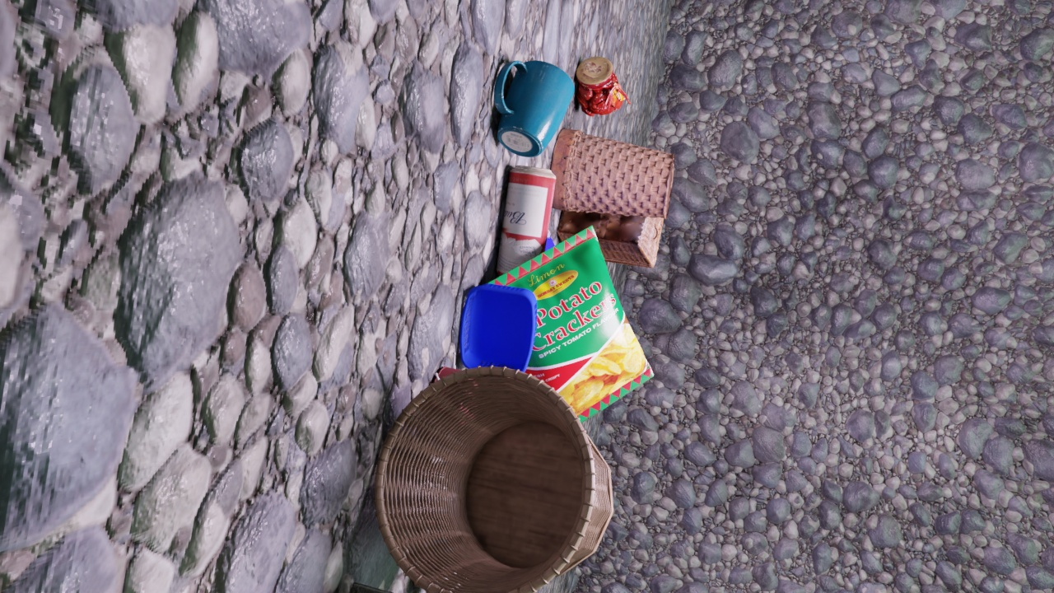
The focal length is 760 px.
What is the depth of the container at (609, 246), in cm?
152.1
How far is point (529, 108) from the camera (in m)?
0.935
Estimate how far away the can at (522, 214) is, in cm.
108.4
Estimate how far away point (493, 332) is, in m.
0.960
